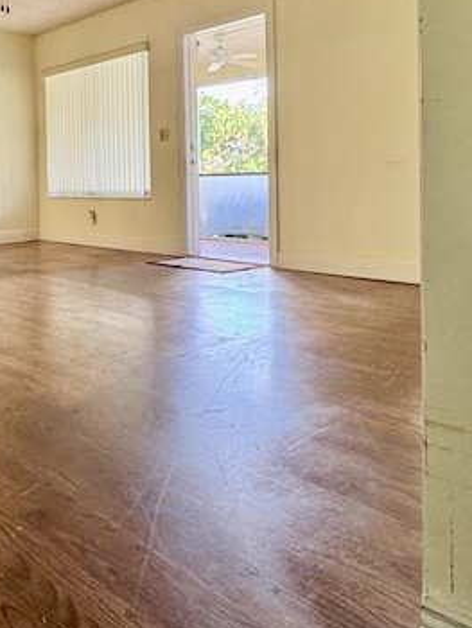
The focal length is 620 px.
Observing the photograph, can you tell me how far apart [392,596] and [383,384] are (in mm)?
1208

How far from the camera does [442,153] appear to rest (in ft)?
2.82

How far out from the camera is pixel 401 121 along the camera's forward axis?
442cm

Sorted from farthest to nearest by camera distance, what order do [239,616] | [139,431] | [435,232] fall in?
[139,431] → [239,616] → [435,232]

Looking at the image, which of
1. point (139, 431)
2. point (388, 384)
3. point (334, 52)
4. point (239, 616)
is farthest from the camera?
point (334, 52)

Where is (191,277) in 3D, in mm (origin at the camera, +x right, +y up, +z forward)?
(-375, 324, 4857)

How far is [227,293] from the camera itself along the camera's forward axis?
4.18 meters

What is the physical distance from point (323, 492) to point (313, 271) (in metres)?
3.60

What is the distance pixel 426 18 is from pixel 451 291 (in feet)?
1.20

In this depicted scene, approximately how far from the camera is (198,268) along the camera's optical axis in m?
5.29

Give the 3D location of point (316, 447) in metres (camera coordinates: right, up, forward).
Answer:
(0.20, -0.34, 1.86)

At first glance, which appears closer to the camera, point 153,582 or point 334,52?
point 153,582

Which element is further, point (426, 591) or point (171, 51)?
point (171, 51)

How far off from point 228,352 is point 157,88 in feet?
12.9

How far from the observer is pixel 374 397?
7.51 feet

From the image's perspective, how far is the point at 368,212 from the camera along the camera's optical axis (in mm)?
4740

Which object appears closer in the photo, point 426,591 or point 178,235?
point 426,591

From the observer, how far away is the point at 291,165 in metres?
5.04

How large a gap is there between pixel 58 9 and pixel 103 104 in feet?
3.69

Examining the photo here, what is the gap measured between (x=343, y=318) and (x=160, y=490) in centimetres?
210

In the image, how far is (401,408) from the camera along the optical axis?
2.19 meters

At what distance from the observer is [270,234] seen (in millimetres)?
5314

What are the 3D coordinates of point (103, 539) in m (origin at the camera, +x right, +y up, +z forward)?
(-0.29, -0.45, 1.36)
